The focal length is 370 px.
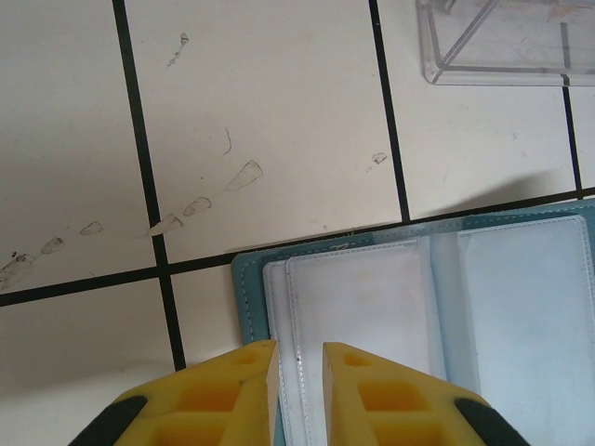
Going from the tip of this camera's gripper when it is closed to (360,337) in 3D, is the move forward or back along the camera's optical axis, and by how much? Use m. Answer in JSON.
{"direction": "forward", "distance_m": 0.048}

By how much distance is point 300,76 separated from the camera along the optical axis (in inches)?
5.74

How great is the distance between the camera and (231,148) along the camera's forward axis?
0.454 feet

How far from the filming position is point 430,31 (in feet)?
0.53

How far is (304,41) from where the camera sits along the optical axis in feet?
0.48

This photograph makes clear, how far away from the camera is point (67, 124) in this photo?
12.4 cm

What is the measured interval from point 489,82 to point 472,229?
0.07m

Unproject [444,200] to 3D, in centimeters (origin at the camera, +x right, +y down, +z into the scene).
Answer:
(6.6, -1.1, 16.3)

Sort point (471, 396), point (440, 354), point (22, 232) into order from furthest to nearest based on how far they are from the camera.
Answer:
point (440, 354)
point (22, 232)
point (471, 396)

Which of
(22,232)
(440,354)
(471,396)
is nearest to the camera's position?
(471,396)

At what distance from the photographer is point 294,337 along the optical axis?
14.2 centimetres

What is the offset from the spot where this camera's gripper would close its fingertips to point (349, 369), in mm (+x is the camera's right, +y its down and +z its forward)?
(9, -5, -20)

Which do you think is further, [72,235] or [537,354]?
[537,354]

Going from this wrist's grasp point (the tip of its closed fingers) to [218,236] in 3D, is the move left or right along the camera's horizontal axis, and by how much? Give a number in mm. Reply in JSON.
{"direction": "left", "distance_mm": 30}

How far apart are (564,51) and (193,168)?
0.612 ft

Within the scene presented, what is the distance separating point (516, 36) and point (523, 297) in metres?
0.12

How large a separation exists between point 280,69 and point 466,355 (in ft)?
0.46

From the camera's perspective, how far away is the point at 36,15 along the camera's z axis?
12.2 cm

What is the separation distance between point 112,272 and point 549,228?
170mm

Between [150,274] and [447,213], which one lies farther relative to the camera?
[447,213]

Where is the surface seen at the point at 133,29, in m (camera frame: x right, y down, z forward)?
(-0.058, -0.070, 0.130)

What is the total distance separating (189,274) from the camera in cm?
13.4

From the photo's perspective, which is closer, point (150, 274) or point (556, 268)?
point (150, 274)

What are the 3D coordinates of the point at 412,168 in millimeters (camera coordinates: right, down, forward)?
(50, -24, 159)

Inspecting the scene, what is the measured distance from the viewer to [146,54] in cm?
13.1

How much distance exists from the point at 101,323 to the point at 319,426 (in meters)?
0.09

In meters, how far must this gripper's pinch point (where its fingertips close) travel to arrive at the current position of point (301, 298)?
0.05
